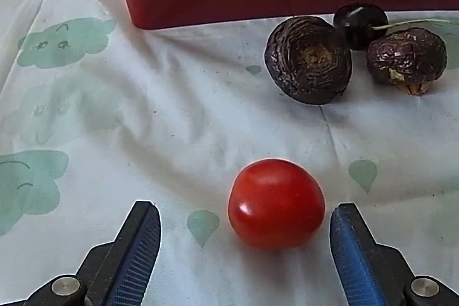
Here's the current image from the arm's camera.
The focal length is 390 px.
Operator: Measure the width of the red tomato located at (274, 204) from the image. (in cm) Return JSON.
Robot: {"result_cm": 3.1}
